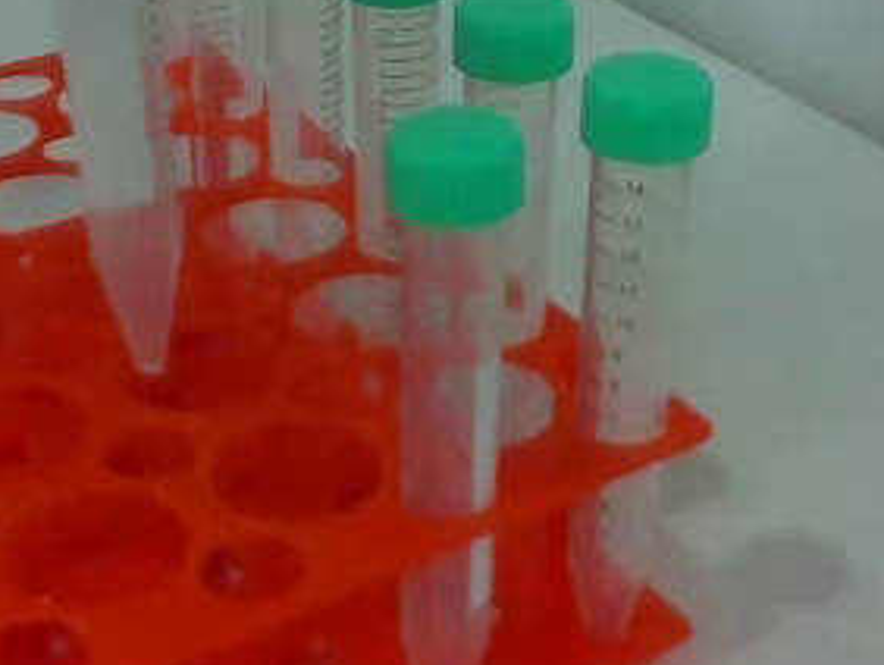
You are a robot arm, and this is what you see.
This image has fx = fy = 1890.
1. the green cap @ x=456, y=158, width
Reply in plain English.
A grasp on the green cap @ x=456, y=158 requires a jaw opening of about 0.020 metres.
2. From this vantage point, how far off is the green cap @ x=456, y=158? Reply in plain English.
In this image, the depth of the green cap @ x=456, y=158 is roughly 0.280 metres.
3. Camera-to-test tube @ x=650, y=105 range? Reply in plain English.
Along the camera's viewing axis, the test tube @ x=650, y=105 is 0.300 metres out.
